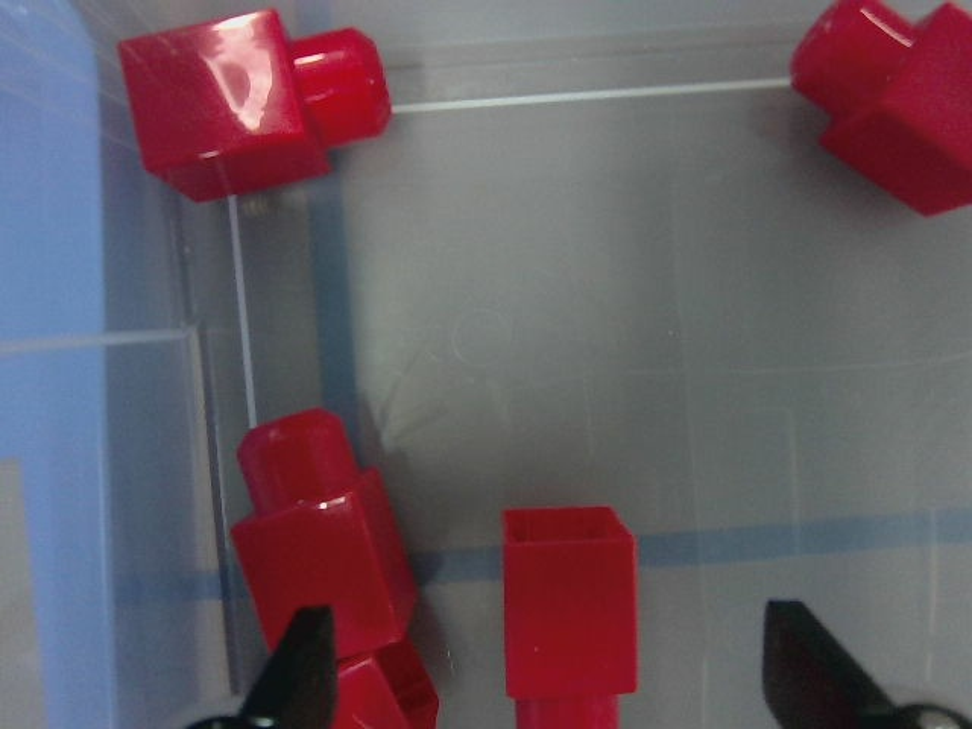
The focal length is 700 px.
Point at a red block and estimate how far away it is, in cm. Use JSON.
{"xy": [568, 558], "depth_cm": 16.5}
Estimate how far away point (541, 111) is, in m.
0.20
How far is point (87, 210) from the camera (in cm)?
16.2
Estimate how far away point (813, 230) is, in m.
0.20
